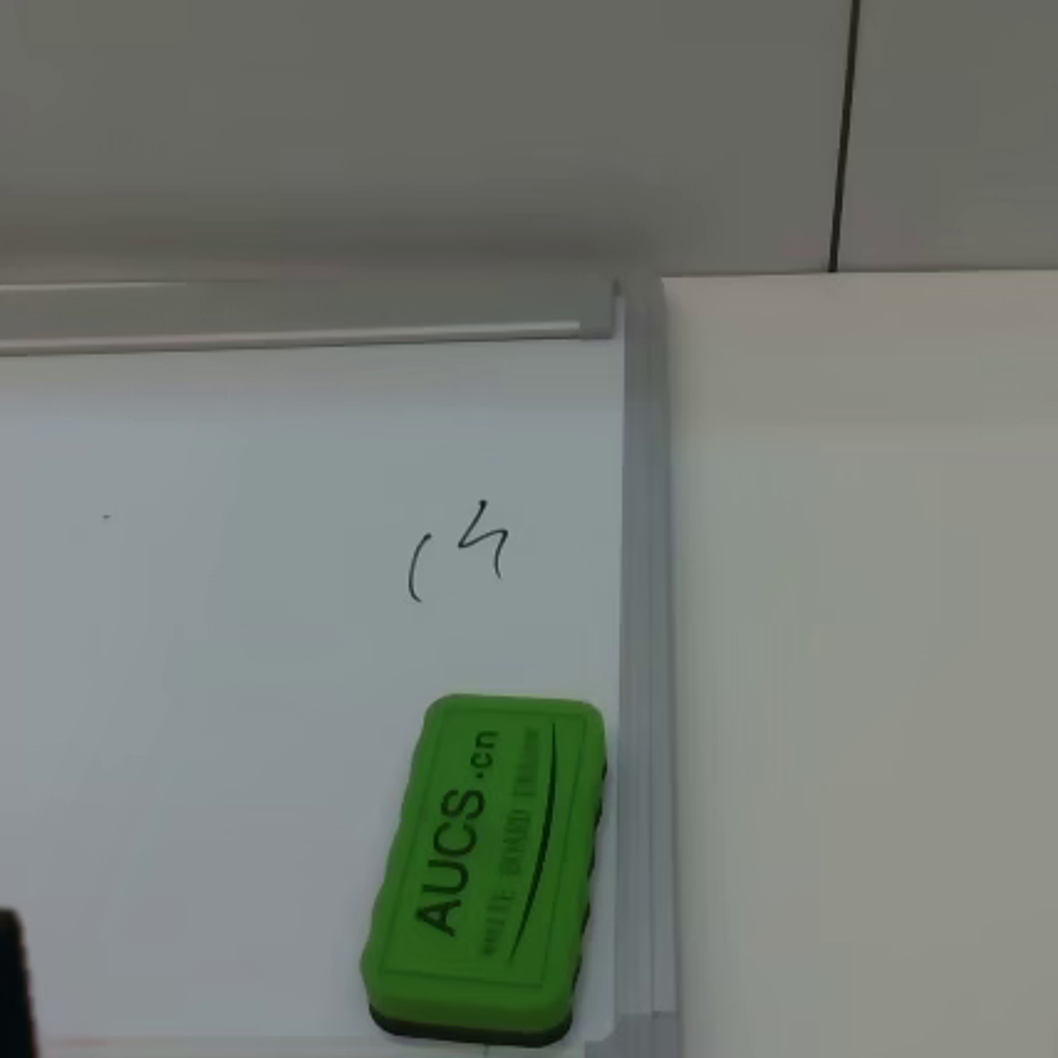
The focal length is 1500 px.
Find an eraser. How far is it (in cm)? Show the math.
Pixel: (486, 868)
Edges: (387, 855), (589, 880)
Span in the image = sqrt((589 - 387)^2 + (880 - 855)^2) = 204 px
Actual span ≈ 5.7 cm
Depth = focal length * actual span / span in the image = 1500 * 5.7 / 204 = 41.9 cm
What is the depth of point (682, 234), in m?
0.68
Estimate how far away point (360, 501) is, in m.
0.58
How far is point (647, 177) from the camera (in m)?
0.66
